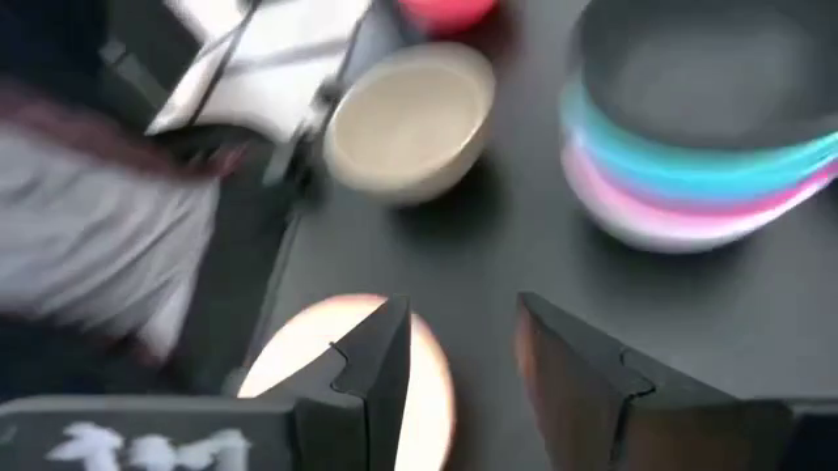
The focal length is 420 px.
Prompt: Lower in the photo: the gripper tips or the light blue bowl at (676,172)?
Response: the gripper tips

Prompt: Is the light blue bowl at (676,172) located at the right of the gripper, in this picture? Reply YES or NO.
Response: YES

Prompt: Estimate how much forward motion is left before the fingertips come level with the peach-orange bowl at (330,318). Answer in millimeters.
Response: 168 mm

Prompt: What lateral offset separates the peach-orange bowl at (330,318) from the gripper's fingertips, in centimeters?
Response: 7.6 cm left

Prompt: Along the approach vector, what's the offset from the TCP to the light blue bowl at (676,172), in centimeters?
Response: 12.3 cm

